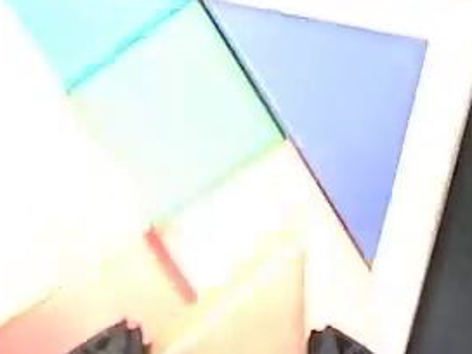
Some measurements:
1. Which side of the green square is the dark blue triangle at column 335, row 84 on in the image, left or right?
right
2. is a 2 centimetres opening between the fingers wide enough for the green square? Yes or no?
no
